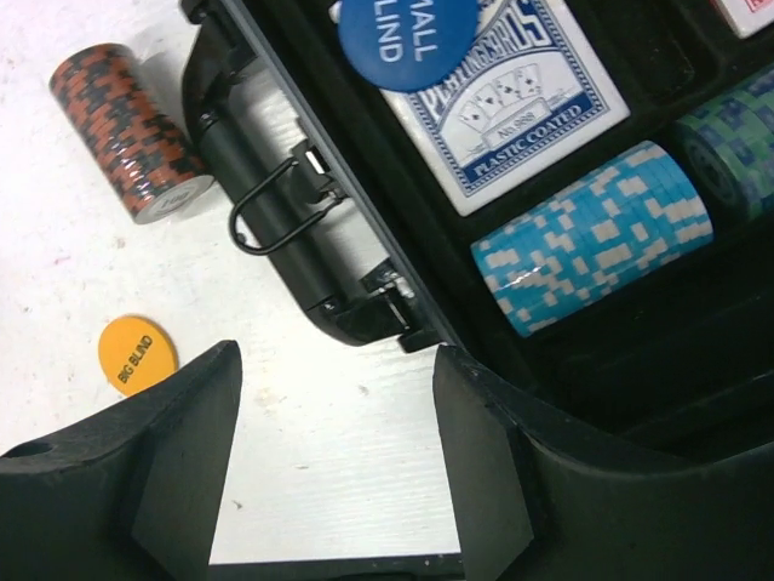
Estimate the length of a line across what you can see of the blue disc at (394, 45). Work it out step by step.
Physical span ≈ 4.5 cm
Edge pixels: (342, 45), (470, 45)
Span in the image = 470 − 342 = 128 px
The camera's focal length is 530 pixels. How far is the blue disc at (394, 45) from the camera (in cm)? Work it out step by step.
Depth = focal length × physical span / span in the image = 530 × 4.5 / 128 = 18.6 cm
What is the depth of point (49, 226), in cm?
28.3
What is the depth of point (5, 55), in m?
0.265
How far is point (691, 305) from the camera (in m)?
0.198
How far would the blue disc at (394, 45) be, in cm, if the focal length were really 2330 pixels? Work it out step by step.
Depth = focal length × physical span / span in the image = 2330 × 4.5 / 128 = 81.9 cm
